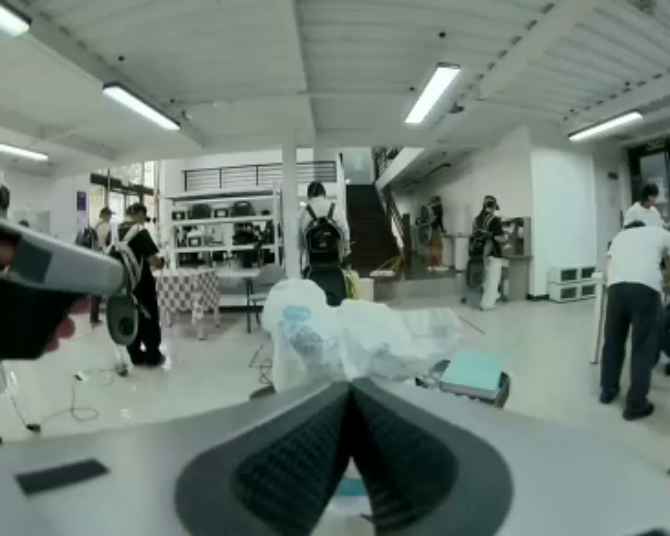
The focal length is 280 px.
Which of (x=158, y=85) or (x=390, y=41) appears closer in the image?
(x=390, y=41)

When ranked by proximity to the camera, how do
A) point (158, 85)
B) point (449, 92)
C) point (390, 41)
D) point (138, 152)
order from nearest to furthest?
point (390, 41) < point (158, 85) < point (449, 92) < point (138, 152)

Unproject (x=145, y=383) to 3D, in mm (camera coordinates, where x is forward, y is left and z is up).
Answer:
(2086, 1632, -1018)

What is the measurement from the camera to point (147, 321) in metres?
2.460

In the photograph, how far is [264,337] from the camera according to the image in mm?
3189

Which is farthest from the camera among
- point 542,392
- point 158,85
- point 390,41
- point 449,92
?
point 449,92

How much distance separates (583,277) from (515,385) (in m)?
3.099

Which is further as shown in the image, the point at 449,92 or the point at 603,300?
the point at 449,92

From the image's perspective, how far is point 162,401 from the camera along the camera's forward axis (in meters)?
1.854

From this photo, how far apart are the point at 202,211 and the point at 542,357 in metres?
4.910

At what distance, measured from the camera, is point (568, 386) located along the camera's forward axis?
1.642 metres

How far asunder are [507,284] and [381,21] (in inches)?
157.29

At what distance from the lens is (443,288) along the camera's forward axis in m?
4.776

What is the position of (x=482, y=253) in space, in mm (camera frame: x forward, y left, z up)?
(3851, -2209, 196)

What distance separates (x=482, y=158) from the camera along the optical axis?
4.914m

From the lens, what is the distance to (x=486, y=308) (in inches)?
148.13

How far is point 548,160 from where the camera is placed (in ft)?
11.803

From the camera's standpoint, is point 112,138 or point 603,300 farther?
point 112,138

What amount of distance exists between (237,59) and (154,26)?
0.871 m

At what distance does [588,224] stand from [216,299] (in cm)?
594.1

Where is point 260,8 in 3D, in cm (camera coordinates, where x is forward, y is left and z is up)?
(163.0, 61.4, 203.5)

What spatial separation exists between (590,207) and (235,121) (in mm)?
6065

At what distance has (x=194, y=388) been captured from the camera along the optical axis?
6.792 ft
